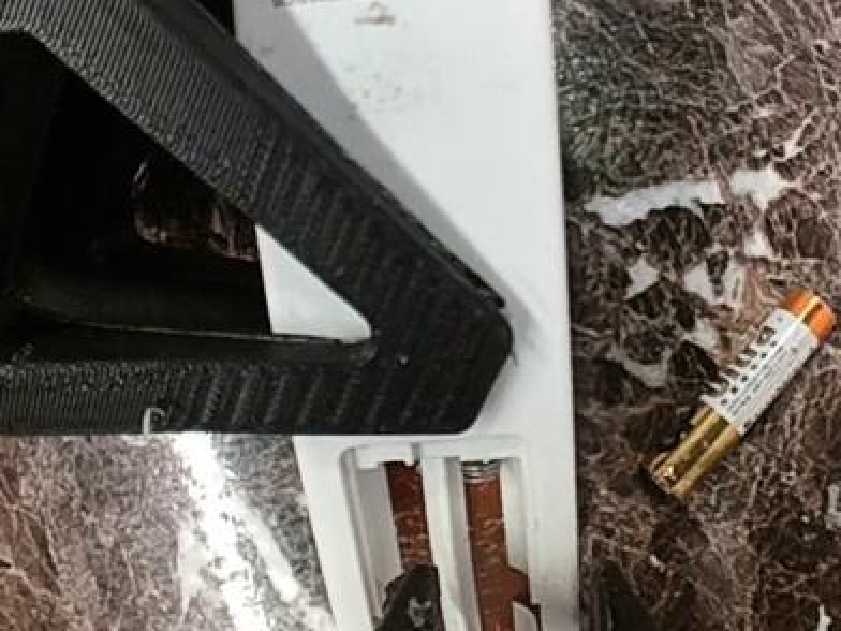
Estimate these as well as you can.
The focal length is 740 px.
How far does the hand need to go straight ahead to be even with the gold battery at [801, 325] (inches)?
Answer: 1.5in from the fingertips.
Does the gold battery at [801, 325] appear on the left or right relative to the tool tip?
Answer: right
